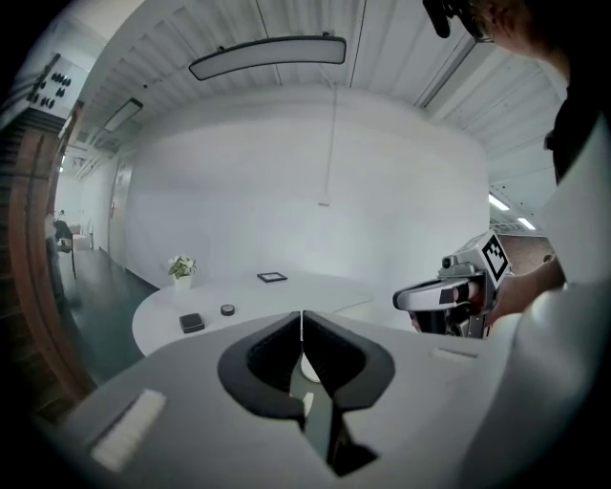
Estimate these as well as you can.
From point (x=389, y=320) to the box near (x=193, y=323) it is 1.497 m.
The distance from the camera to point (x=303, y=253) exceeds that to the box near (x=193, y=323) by 0.850 m.
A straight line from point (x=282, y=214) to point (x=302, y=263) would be 0.437 m long.
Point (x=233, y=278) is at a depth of 0.766 m.
